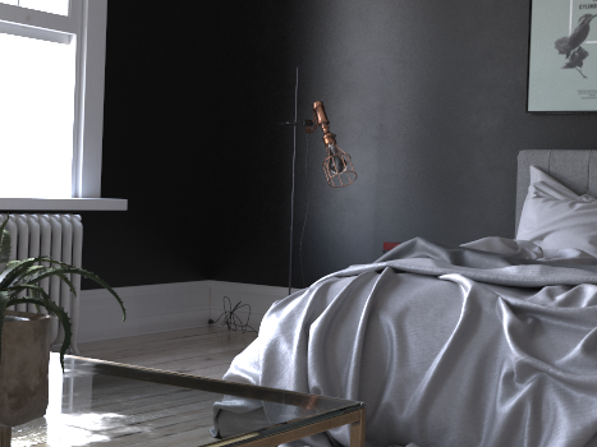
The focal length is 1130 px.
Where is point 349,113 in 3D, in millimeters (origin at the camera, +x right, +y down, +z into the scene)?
(339, -742, 7629)

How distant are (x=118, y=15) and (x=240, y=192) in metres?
1.60

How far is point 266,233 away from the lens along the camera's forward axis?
7.98 metres

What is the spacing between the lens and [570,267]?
459cm

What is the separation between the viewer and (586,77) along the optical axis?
6.76m

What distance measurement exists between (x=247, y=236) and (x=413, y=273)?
340 centimetres

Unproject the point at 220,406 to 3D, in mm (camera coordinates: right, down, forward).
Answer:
(-160, 375, 2322)

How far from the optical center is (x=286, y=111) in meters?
7.88

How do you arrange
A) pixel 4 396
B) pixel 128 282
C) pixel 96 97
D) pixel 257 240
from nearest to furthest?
pixel 4 396, pixel 96 97, pixel 128 282, pixel 257 240

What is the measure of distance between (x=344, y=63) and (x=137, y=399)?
18.1ft

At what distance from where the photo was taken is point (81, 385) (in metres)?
2.48

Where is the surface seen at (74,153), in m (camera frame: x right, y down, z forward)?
(-1.35, -0.42, 6.78)

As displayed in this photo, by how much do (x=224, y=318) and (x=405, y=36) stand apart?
2.37 meters

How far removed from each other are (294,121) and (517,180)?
1694mm

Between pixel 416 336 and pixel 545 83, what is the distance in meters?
3.03

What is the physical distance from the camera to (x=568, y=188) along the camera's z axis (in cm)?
669

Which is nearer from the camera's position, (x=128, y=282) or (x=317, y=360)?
(x=317, y=360)

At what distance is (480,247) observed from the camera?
5433 millimetres

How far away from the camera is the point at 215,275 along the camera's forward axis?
8.21 meters

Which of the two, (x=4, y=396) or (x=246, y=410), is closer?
(x=4, y=396)

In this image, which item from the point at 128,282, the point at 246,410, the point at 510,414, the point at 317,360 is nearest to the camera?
the point at 246,410

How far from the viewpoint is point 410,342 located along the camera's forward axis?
4.32 meters

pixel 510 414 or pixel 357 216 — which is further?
pixel 357 216
